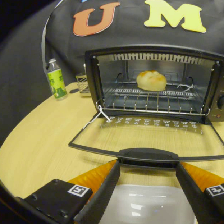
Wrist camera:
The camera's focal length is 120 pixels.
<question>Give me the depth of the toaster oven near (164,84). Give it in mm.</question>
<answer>The camera is 230 millimeters from the toaster oven near (164,84).</answer>
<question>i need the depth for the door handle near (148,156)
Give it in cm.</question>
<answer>Depth: 12.7 centimeters.</answer>
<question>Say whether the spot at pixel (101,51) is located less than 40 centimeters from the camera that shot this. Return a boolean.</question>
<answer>True</answer>
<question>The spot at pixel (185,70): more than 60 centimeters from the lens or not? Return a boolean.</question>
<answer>False</answer>
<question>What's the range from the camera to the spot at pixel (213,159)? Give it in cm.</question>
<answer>The camera is 9.4 centimeters from the spot at pixel (213,159).</answer>
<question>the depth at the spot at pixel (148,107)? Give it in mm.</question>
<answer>253 millimeters or so.</answer>
